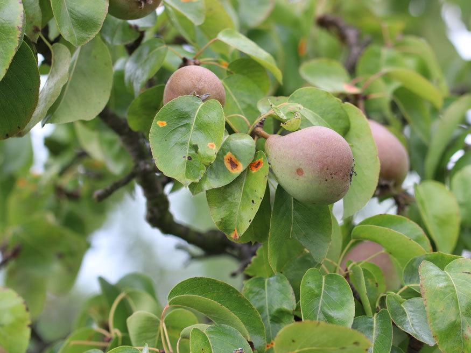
The estimated width of the tree branch @ (157,193) is 1.6 cm.
The estimated width of the small immature pear @ (311,163) is 4.6 cm.
The tree branch @ (157,193) and the green leaf @ (360,162) differ in depth, and the closer of them is the green leaf.
